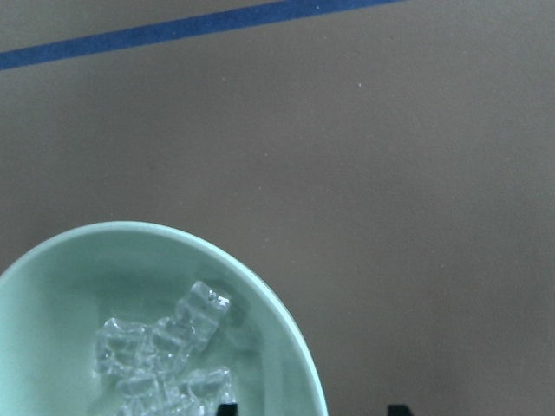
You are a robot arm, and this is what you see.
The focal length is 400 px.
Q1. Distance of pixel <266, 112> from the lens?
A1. ~18.6 cm.

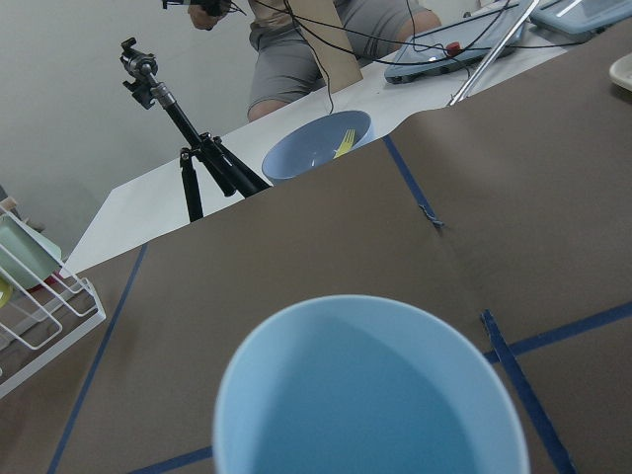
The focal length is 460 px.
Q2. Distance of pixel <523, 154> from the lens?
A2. ~47.4 cm.

